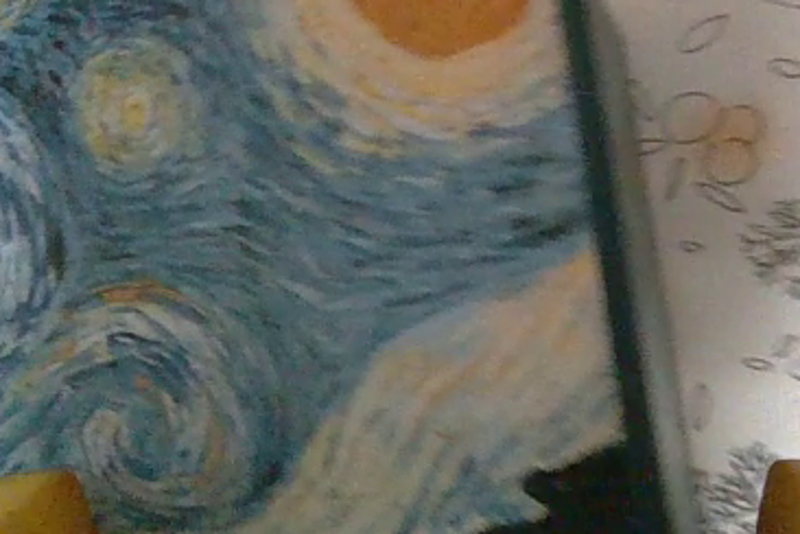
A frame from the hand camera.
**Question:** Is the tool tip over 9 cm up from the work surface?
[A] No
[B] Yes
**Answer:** [A]

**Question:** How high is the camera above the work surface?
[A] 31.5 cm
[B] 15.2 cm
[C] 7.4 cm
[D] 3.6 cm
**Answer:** [B]

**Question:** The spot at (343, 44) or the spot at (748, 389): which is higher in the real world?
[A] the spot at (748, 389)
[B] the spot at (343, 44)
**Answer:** [B]

